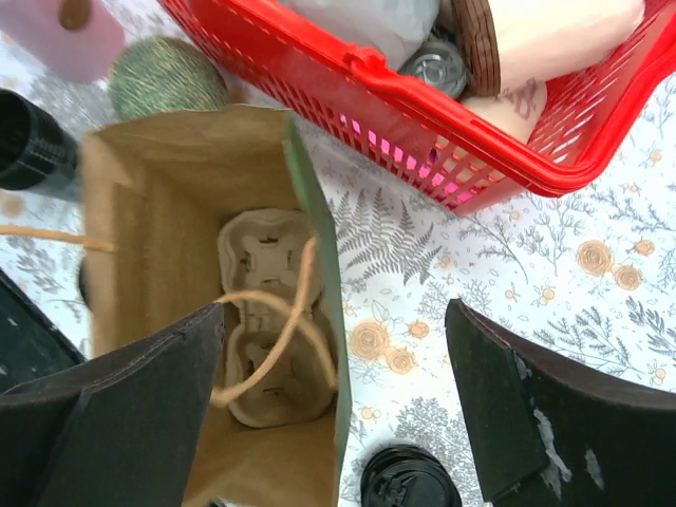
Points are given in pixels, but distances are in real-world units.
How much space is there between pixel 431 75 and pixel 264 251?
0.24m

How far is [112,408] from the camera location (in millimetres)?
76

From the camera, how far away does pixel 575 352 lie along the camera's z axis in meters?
0.44

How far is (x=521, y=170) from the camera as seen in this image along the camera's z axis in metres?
0.23

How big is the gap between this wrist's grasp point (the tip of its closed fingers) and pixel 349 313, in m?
0.32

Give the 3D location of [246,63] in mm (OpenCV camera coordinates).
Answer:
(-93, -196, 417)

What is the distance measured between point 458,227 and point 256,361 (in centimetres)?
26.5

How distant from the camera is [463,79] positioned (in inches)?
14.94

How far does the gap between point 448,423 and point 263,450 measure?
0.23 m

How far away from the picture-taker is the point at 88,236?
211 millimetres

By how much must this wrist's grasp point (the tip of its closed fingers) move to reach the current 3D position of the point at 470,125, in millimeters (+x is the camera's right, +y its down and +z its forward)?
(76, -94, 84)

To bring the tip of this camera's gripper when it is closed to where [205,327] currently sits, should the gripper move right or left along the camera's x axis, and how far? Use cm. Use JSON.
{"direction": "left", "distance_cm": 3.9}

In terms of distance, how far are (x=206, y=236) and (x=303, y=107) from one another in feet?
0.57

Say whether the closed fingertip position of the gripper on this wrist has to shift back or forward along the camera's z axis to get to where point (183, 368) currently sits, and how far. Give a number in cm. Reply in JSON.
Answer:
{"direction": "back", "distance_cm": 3.9}

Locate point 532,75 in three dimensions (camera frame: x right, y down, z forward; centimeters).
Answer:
(15.6, -14.6, 32.9)

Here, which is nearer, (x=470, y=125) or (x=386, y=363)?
(x=470, y=125)

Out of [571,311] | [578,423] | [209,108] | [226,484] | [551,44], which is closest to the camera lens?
[578,423]

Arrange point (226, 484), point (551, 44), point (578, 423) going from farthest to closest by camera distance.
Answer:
point (551, 44)
point (226, 484)
point (578, 423)

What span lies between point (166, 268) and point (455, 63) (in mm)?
309

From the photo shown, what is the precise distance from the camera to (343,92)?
0.33m

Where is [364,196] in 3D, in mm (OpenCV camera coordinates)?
(31, -70, 479)

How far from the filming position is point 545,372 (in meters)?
0.08

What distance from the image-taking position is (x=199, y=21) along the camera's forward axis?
1.268 ft

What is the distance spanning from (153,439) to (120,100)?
0.40 meters

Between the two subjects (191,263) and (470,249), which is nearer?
(191,263)

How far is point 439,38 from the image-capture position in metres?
0.38

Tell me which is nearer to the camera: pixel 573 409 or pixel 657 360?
pixel 573 409
